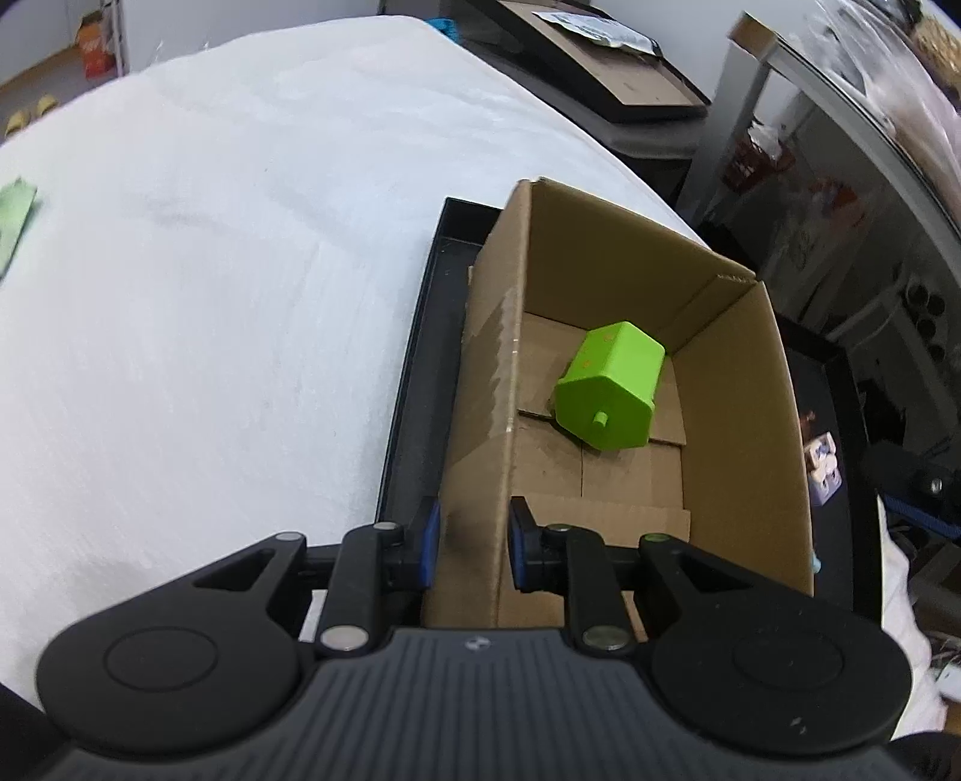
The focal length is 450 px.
The green hexagonal block, length end to end? (in cm) Number only.
Answer: 6.7
Guess how far the open cardboard box is from the lens. (in cm) Number only.
Answer: 20.0
need distance the green hexagonal block at (610, 394) to the open cardboard box at (745, 409)
(in cm) Number only.
Answer: 7.7
